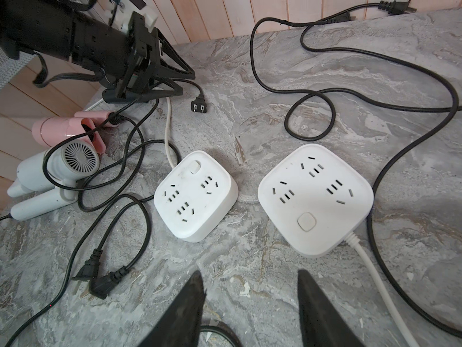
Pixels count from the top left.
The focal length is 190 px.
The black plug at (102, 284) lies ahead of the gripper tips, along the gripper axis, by 9.5 cm.
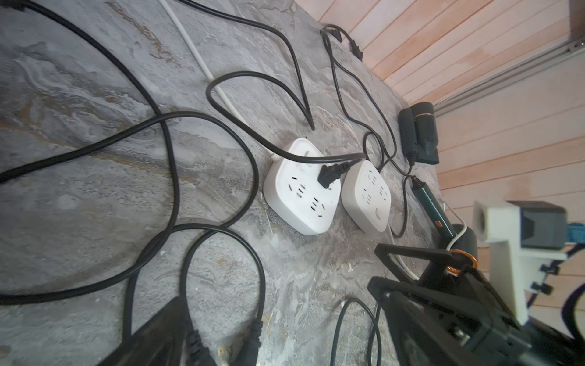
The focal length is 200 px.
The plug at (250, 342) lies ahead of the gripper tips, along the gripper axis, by 4.3 cm.
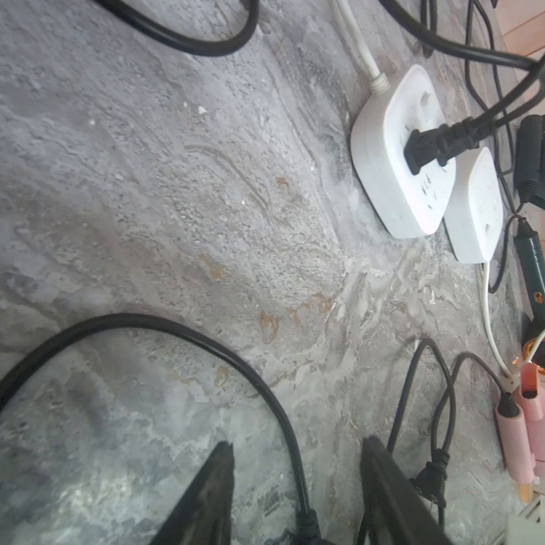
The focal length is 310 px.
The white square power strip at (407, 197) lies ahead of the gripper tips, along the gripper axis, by 13.8 cm.
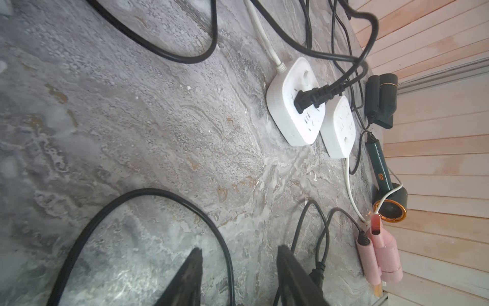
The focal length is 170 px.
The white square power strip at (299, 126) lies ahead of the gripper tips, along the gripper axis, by 14.9 cm.
